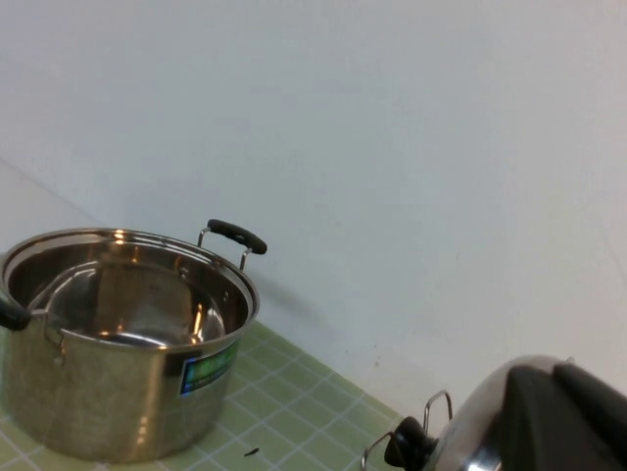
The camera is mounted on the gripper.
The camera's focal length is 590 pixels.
Give the 3D distance separating the surface at (240,321) and the surface at (457,141). Use centimeters. Leave out the unit.

28.1

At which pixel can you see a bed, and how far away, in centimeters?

can't see any bed

What depth does the camera see the green-and-blue sticker located at (206,371) at in centimeters? Leave out the unit.

50.7

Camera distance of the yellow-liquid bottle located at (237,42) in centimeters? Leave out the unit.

can't see any yellow-liquid bottle

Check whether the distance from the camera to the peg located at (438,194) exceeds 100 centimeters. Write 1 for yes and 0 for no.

no peg visible

